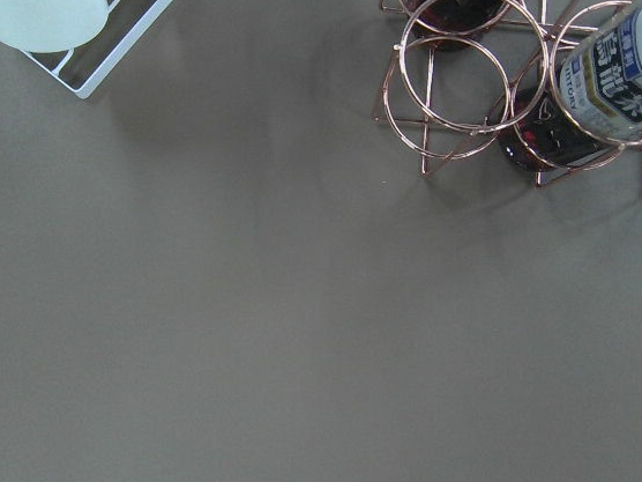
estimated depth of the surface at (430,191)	42 centimetres.
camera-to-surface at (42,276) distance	40 centimetres.
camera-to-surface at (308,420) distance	39 centimetres.
